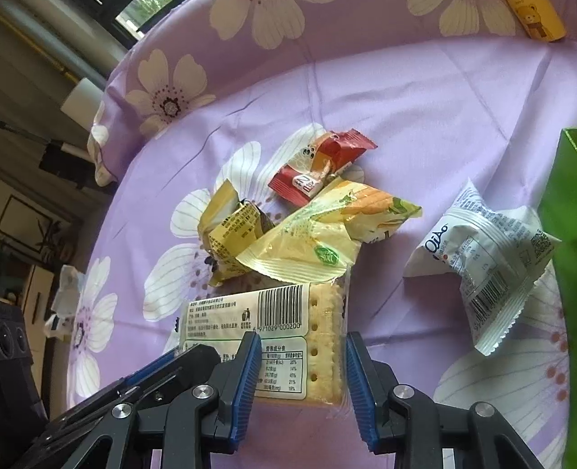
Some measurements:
1. the depth at pixel [123, 208]? Reply in plain English.
404 mm or so.
2. i need the depth for pixel [468, 403]
Reply in plain English.
Pixel [468, 403] sits about 102 mm away.
3. Can you tell how far pixel [481, 221] is from the camera? Reply in plain English.
Depth: 105 mm.
4. Would you say pixel [253, 211] or pixel [180, 398] is farther from the camera? Reply in plain English.
It would be pixel [253, 211].
5. Roughly how far is pixel [468, 403] from pixel [253, 211] in the actual scene? Reply in plain English.
Around 177 mm, point to point.
6. For pixel [466, 149] and pixel [309, 398], whose distance to the camera is larger? Reply in plain English.
Pixel [466, 149] is the more distant one.
7. Straight-line distance, pixel [309, 398] to pixel [180, 398]? Reply in plain English.
They're about 53 mm apart.
